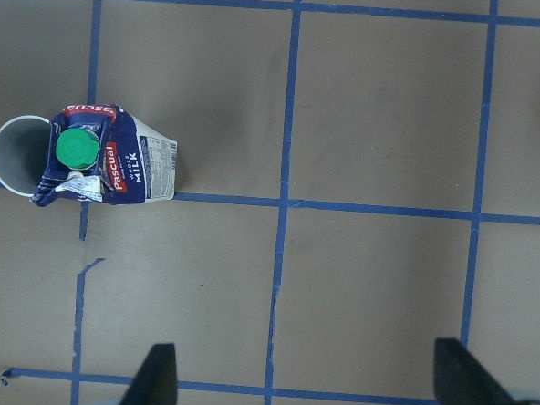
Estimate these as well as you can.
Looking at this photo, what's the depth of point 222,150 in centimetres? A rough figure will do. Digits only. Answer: 52
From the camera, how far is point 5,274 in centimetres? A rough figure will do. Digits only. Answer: 54
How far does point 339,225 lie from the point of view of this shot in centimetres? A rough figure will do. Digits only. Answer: 53
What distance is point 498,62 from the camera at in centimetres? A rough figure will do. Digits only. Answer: 51
